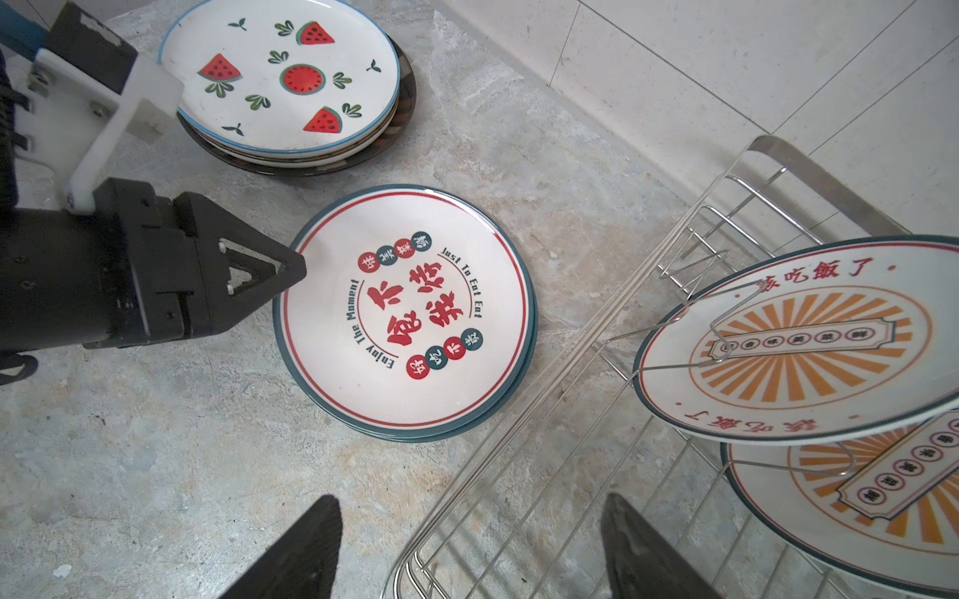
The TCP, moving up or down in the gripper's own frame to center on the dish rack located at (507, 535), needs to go 15.2 cm down.
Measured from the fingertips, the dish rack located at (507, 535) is 18.1 cm away.
